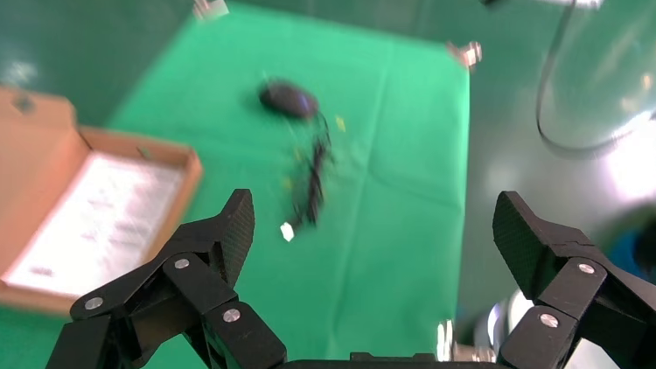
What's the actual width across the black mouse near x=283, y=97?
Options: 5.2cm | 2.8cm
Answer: 5.2cm
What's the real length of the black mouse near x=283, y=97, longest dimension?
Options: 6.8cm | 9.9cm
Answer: 9.9cm
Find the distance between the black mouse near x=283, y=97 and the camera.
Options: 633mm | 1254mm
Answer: 633mm
